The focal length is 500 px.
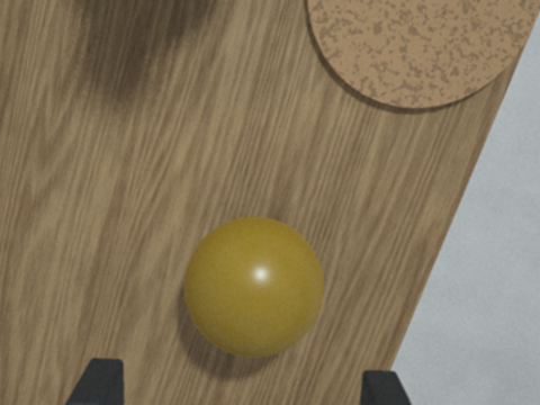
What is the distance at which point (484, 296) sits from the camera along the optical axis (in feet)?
0.808

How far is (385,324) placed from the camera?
246 mm

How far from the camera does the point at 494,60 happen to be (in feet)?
0.708

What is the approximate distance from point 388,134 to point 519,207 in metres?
0.070

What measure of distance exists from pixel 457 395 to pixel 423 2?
0.187m

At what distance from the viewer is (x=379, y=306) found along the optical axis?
243 millimetres

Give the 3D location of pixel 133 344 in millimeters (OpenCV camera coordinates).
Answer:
(-66, 69, 240)

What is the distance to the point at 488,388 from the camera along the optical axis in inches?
10.17

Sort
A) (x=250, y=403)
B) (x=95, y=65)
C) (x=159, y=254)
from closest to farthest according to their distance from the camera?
(x=95, y=65) → (x=159, y=254) → (x=250, y=403)

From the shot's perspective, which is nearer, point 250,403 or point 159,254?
point 159,254

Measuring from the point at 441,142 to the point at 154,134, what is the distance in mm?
126

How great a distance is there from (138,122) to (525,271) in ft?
0.627

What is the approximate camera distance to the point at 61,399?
0.244 m

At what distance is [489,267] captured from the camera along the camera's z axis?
0.243 metres

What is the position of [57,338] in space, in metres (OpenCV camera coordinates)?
(-0.103, 0.066, 0.236)

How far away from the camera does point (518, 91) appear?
224mm
